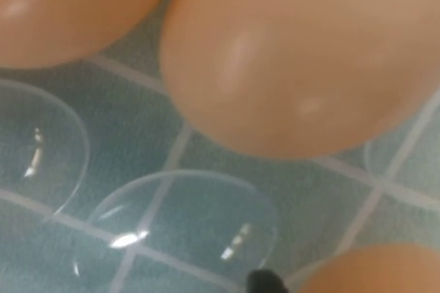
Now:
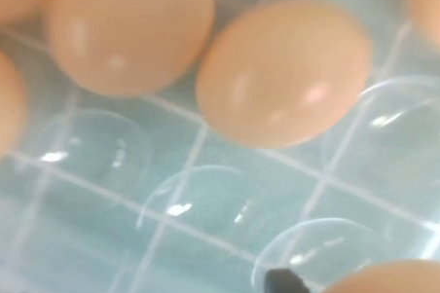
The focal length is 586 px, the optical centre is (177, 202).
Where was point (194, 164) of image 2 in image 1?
[177, 163]
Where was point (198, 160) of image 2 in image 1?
[184, 158]
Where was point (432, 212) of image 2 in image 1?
out of view
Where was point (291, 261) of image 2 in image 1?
out of view
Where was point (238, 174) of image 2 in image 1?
[247, 181]
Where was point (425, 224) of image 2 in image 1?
out of view
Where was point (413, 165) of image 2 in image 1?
out of view
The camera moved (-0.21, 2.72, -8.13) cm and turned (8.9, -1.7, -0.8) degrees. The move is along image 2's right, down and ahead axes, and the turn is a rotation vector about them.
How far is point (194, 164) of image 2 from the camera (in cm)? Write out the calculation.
In image 1: (177, 163)
Lens distortion: small
Corrected for the turn = (177, 163) rotated by (-8.9, 1.7, 0.8) degrees = (194, 254)
Shift in y = 254 − 164 = 90 px
Pixels from centre = 254 − 202 = 52 px
Depth = (focal length × move down − pixels from centre × move ahead) ÷ shift = (586 × 2.72 − 52 × (-8.13)) ÷ 90 = (1593.92 − (-422.76)) ÷ 90 = 2016.68 ÷ 90 = 22.4 cm
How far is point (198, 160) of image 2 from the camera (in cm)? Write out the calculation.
In image 1: (184, 158)
Lens distortion: small
Corrected for the turn = (184, 158) rotated by (-8.9, 1.7, 0.8) degrees = (201, 249)
Shift in y = 249 − 160 = 89 px
Pixels from centre = 249 − 202 = 47 px
Depth = (focal length × move down − pixels from centre × move ahead) ÷ shift = (586 × 2.72 − 47 × (-8.13)) ÷ 89 = (1593.92 − (-382.11)) ÷ 89 = 1976.03 ÷ 89 = 22.2 cm
